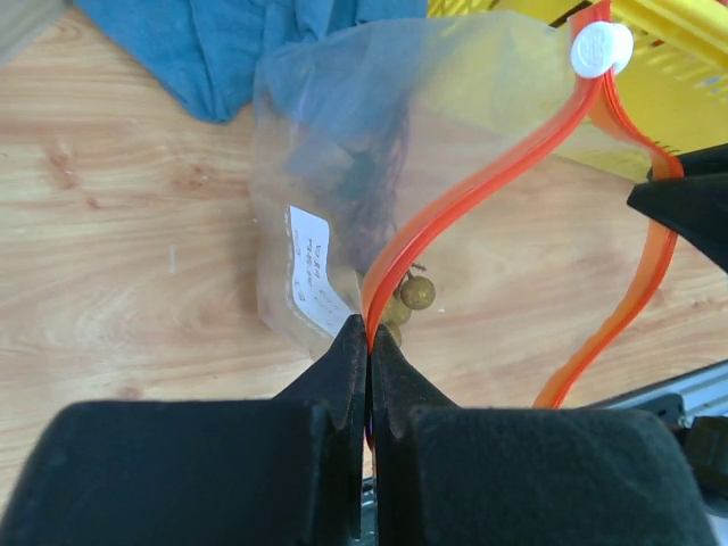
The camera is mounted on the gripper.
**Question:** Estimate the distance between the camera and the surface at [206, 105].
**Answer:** around 33.9 cm

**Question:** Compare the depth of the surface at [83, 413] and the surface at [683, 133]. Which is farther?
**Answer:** the surface at [683, 133]

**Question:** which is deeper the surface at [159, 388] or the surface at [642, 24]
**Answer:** the surface at [159, 388]

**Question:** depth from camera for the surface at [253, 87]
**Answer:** around 33.7 cm

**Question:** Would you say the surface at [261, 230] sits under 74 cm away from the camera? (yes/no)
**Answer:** yes

